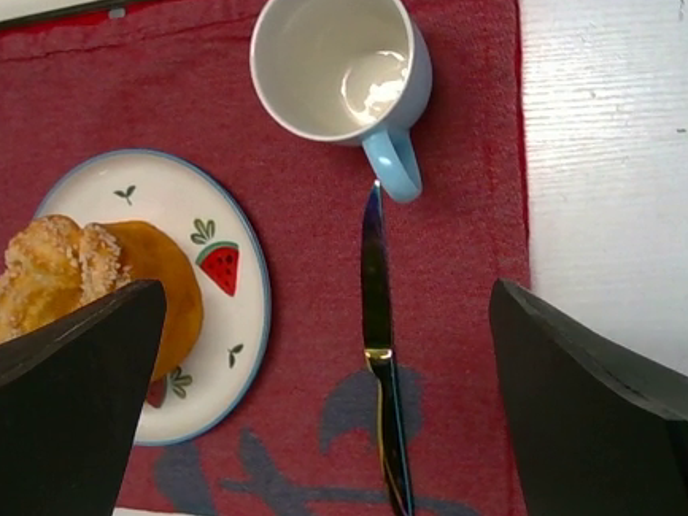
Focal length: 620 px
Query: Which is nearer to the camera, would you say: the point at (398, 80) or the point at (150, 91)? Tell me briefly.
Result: Going with the point at (398, 80).
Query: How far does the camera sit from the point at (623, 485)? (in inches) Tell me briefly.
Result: Roughly 3.3 inches from the viewpoint.
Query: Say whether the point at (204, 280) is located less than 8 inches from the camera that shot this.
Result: no
